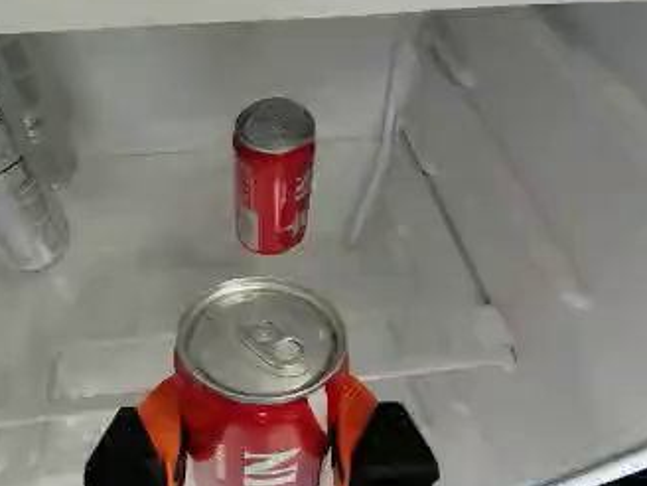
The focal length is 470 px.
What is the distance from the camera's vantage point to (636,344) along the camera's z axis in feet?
0.84

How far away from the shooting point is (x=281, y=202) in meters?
0.33

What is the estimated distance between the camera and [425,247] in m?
0.43

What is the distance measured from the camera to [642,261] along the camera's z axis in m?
0.25

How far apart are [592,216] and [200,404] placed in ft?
0.79

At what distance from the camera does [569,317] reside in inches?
11.75

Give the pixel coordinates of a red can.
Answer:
(259, 463)

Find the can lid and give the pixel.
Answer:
[235, 346]

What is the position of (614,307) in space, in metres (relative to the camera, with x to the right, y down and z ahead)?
(0.152, 0.036, 0.269)

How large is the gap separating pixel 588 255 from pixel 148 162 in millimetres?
366

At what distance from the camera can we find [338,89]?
1.545 ft

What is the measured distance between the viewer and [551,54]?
30.5cm

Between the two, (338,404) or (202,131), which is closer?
(338,404)

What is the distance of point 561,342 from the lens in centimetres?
30.5

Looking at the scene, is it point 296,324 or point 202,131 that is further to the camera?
point 202,131

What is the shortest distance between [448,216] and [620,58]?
0.18 m

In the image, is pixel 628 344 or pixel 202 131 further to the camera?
pixel 202 131

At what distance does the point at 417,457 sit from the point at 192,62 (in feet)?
1.23

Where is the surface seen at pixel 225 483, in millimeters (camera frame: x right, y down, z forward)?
(-34, 84, 153)
